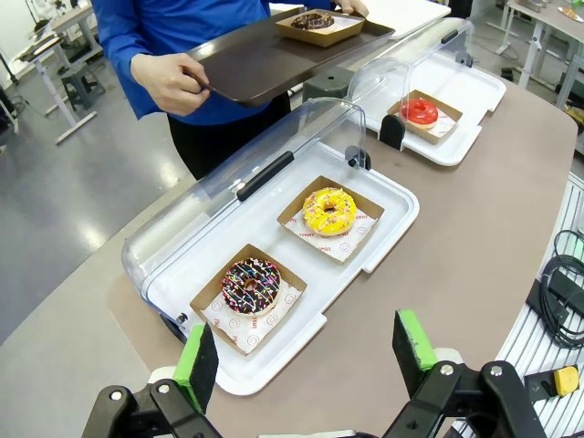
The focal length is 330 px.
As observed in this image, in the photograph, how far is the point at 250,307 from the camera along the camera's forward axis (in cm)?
48.0

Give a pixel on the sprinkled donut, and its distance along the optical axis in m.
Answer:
[251, 286], 0.495 m

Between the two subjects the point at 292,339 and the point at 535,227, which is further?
the point at 535,227

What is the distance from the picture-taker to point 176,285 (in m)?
0.549

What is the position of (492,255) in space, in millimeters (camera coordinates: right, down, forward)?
(359, 58, 516)

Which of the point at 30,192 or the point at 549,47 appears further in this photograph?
the point at 549,47

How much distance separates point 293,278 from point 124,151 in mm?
2234

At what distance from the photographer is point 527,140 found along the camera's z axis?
2.177 feet

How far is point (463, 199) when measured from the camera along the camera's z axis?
590mm

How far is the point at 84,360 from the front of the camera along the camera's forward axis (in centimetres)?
133.7

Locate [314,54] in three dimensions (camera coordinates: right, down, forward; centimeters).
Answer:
(4.0, -30.3, 53.7)

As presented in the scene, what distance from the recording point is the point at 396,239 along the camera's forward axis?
530 millimetres

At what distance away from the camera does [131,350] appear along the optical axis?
136.0 cm

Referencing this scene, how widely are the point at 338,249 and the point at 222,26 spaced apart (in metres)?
0.518

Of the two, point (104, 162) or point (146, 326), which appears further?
point (104, 162)

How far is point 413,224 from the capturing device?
1.874 feet

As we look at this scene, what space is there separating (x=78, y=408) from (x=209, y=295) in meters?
1.383

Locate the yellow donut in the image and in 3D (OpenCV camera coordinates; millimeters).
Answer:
(328, 210), at (65, -24, 578)

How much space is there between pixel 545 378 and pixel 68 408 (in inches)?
74.04
